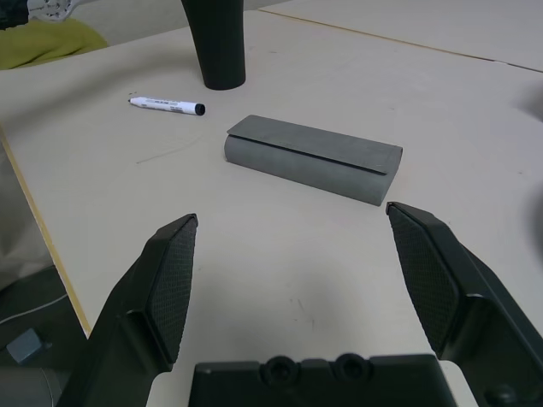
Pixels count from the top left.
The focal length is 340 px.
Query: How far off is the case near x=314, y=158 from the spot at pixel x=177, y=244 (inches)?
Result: 7.2
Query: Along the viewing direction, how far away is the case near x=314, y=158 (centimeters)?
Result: 27.1
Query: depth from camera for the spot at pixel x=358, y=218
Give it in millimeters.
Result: 265
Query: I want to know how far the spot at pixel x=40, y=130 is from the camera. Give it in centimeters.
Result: 38.7
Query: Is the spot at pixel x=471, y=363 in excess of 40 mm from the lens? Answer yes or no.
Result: Yes.
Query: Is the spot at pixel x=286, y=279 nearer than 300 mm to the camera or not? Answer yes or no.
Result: Yes.
